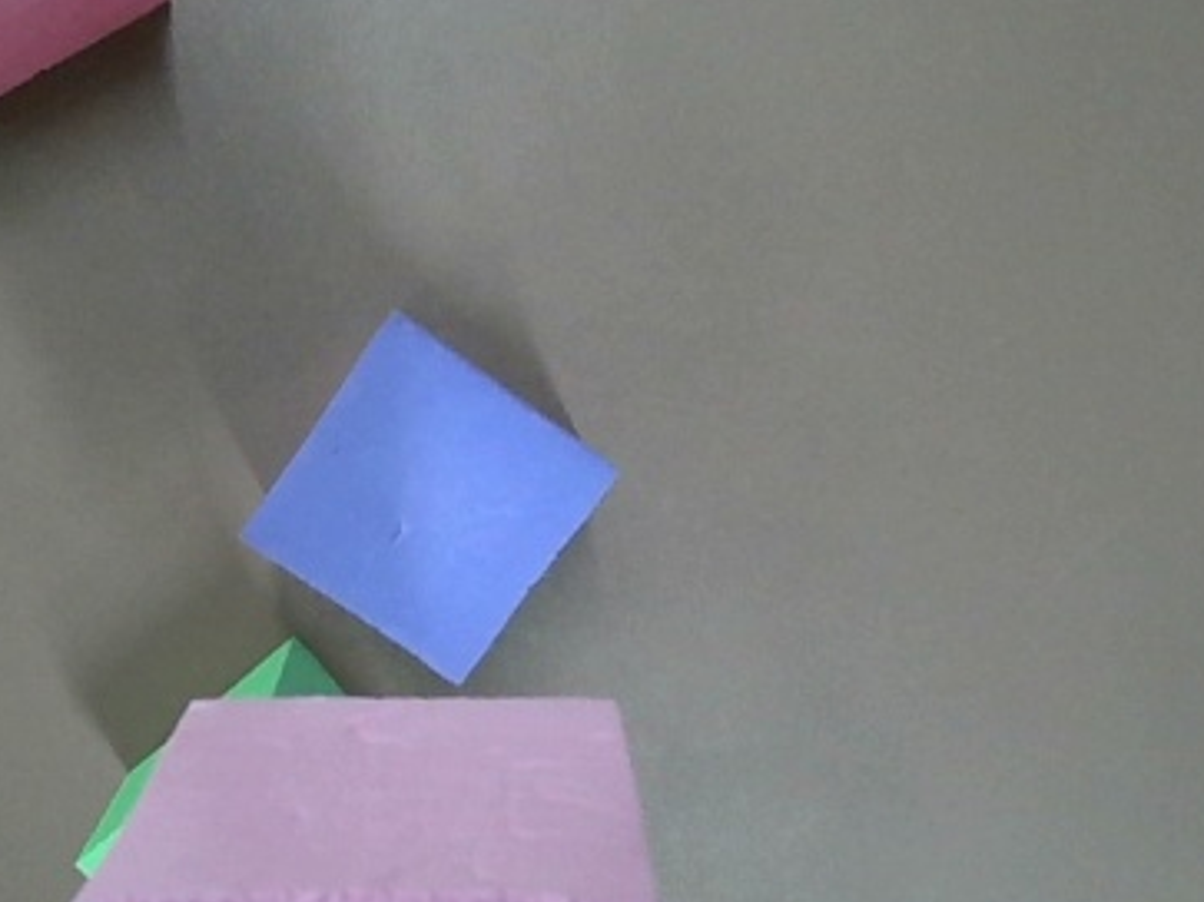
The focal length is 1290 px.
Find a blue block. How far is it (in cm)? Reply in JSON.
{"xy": [436, 492], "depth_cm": 27.9}
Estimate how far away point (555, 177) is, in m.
0.329
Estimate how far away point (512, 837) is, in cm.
12.6
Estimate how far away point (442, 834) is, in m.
0.126
